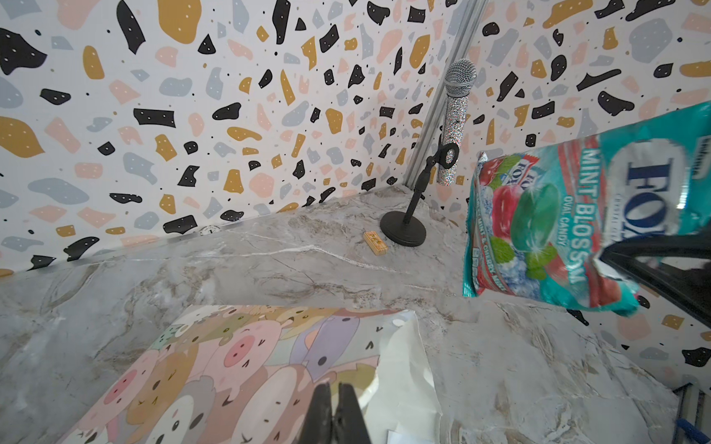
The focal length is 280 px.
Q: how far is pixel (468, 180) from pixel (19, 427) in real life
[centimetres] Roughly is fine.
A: approximately 92 centimetres
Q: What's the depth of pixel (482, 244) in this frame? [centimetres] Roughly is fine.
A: approximately 27 centimetres
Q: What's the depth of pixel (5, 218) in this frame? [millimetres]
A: approximately 357 millimetres
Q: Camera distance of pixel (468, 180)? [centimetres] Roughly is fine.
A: approximately 81 centimetres
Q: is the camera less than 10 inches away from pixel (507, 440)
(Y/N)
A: N
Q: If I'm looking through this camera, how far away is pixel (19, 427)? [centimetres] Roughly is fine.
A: approximately 26 centimetres
